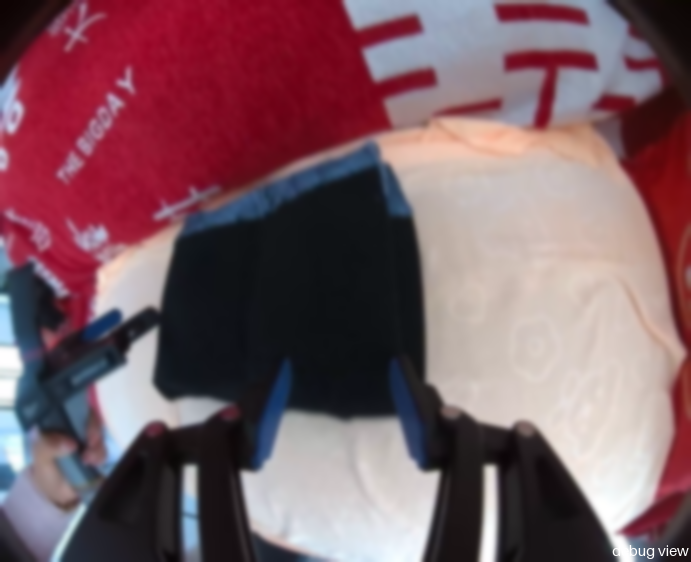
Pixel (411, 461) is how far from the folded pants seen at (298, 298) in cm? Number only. 16.5
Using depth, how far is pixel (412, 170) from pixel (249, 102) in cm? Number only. 17.1
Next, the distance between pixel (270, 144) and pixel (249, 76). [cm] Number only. 8.6
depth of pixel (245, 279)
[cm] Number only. 22.7
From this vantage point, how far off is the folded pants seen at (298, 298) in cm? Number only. 19.4
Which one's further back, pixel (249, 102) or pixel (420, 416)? pixel (249, 102)
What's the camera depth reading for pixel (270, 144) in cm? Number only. 24.4
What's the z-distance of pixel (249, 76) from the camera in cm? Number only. 16.5
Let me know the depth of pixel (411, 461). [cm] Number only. 19.0
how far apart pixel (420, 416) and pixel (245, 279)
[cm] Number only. 19.3
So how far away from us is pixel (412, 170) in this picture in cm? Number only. 23.8
